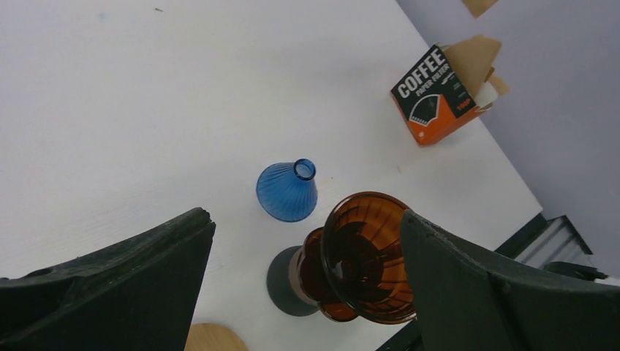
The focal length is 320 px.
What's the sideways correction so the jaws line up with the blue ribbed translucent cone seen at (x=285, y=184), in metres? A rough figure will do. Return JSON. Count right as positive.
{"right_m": -0.04}

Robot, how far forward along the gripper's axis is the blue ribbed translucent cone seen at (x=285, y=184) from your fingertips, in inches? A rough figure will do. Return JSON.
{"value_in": 7}

